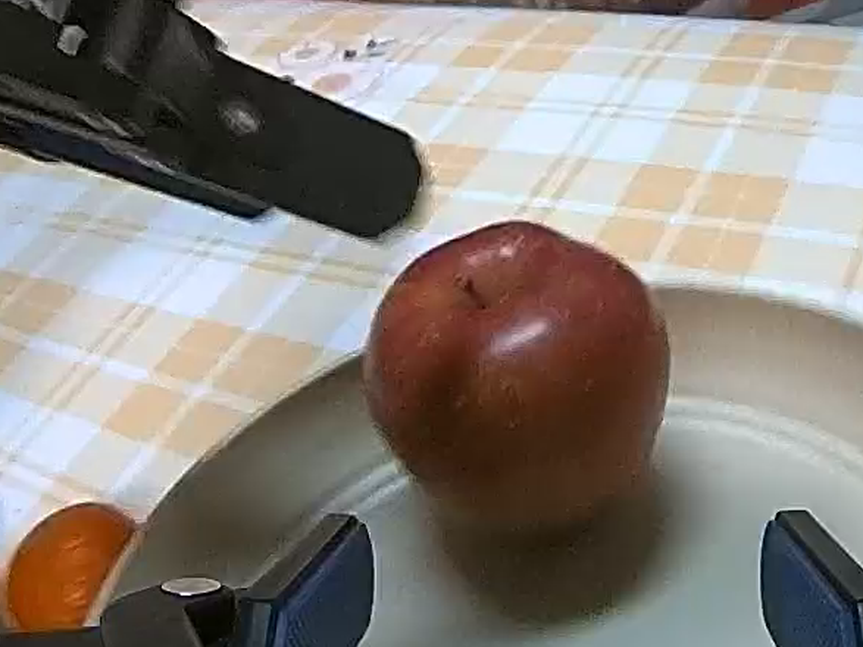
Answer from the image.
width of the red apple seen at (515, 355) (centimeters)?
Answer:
5.9
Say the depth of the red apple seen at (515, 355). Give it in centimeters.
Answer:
19.7
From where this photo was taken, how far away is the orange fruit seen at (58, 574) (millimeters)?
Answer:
209
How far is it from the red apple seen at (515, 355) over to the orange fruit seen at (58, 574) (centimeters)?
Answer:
11.0
